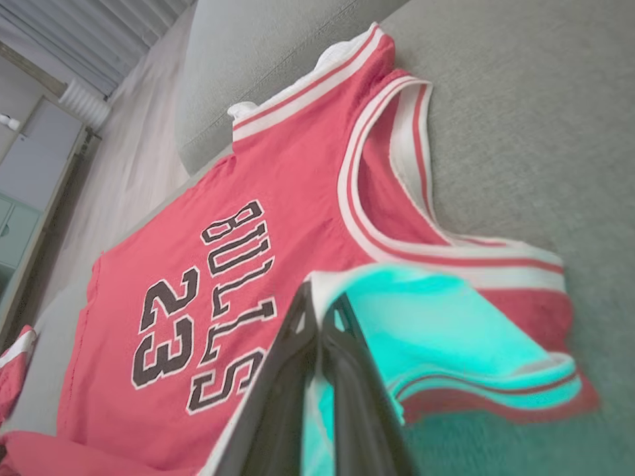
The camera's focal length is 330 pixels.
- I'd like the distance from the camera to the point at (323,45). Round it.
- 47 cm or so.
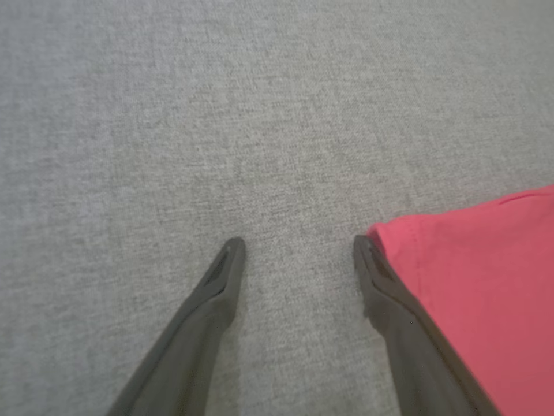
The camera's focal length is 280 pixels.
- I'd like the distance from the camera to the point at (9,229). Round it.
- 8 cm or so.
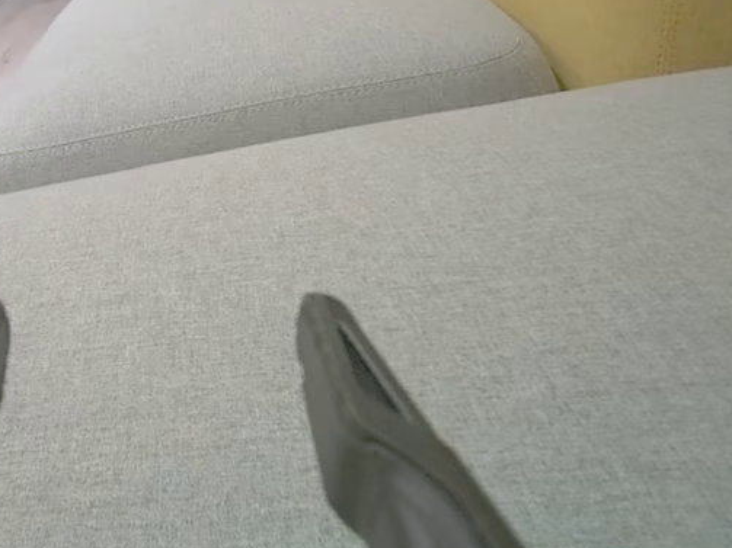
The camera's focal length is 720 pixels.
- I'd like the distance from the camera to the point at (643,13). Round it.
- 61 cm or so.
